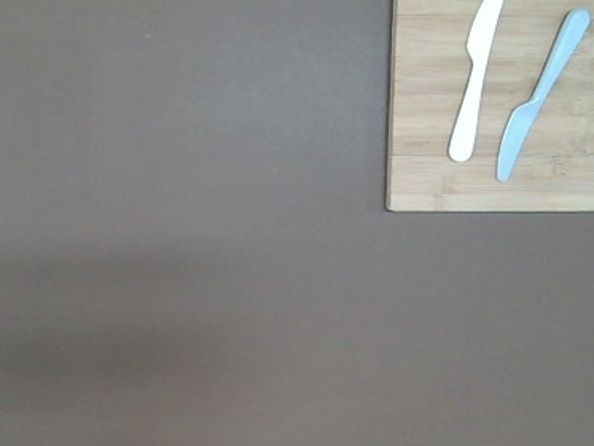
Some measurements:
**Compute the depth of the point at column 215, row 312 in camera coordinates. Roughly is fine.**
About 25 inches

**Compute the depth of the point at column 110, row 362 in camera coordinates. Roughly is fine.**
About 25 inches

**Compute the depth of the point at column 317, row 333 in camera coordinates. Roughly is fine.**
About 25 inches

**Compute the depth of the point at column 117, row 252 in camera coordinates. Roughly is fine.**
About 24 inches

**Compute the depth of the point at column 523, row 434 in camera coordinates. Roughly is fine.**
About 27 inches

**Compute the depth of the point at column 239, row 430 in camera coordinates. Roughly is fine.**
About 25 inches

